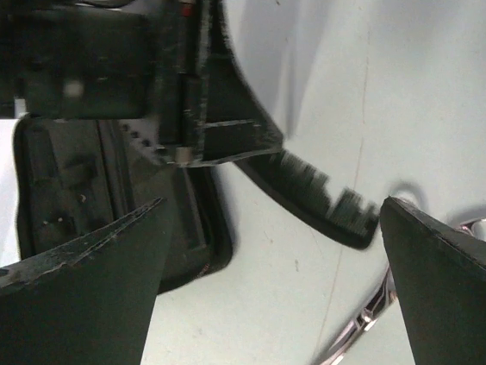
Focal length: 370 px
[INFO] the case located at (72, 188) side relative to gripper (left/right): Left.
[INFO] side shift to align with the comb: Right 0.026 m.
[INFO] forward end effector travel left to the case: 0.130 m.
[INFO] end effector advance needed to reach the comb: 0.069 m.
